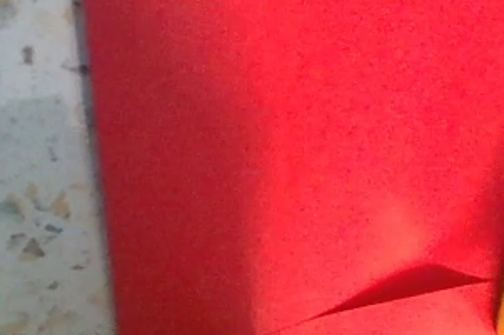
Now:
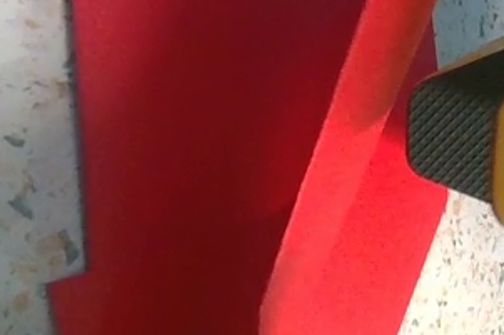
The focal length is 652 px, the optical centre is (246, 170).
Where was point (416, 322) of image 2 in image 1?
out of view
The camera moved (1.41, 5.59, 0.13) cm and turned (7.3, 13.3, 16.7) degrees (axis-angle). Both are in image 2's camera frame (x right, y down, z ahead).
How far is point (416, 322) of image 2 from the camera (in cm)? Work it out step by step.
Match in image 1: out of view, so can't triangulate
Estimated depth ≈ 15.2 cm
